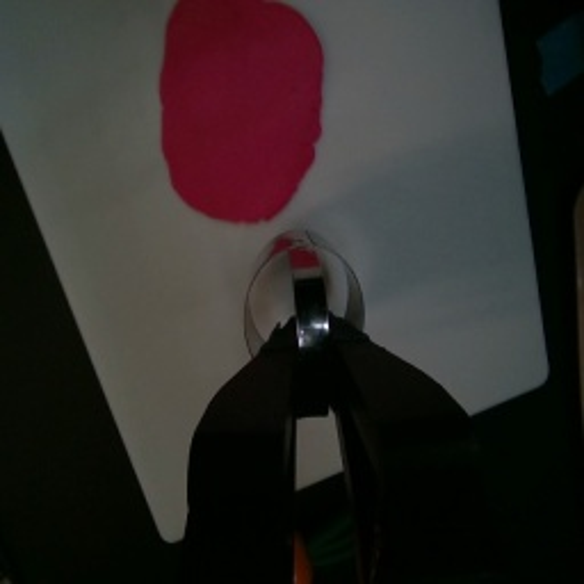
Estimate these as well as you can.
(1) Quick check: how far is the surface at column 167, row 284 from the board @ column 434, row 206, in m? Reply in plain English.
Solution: Around 0.153 meters, point to point.
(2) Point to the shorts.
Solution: I don't see the shorts anywhere in the frame.
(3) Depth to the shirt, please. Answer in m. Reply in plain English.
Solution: I can't find the shirt in this picture.
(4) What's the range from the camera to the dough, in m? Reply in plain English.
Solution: Close to 0.183 meters.
